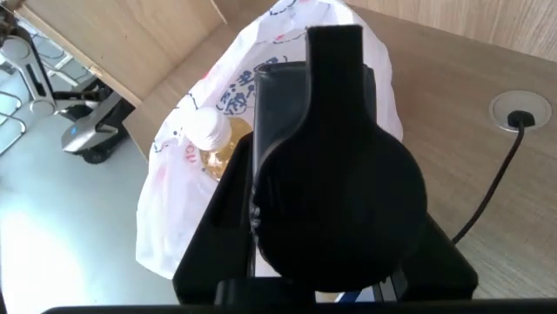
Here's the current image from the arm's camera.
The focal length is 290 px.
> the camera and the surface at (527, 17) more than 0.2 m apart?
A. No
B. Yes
B
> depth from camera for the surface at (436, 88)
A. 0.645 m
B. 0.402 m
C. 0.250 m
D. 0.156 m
B
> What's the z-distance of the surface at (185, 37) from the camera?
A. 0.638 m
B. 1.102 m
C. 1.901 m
A
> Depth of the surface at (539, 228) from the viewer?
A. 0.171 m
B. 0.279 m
B
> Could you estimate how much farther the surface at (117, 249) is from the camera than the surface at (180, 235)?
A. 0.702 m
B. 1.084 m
B
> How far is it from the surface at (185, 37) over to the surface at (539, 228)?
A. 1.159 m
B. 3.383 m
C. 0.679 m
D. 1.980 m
C
